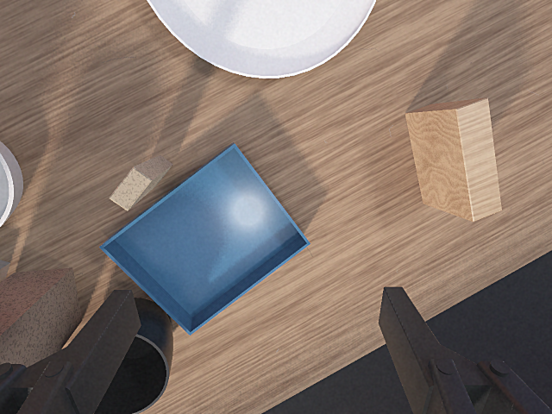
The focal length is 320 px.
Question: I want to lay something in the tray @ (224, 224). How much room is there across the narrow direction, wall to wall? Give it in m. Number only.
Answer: 0.11

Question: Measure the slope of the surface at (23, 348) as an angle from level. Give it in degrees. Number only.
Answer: 90

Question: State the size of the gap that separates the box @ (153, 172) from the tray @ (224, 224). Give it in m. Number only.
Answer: 0.01

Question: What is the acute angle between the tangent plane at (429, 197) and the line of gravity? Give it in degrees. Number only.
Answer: 0

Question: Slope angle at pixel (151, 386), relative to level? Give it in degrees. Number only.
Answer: 88

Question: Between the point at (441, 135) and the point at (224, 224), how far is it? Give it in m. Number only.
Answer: 0.21

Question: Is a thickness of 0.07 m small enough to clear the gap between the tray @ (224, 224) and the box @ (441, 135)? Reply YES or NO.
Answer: YES

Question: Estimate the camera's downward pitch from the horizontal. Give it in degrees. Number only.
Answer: 73

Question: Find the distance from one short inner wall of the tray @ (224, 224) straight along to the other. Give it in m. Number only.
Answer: 0.14

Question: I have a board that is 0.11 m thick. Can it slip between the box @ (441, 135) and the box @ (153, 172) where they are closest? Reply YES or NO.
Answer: YES

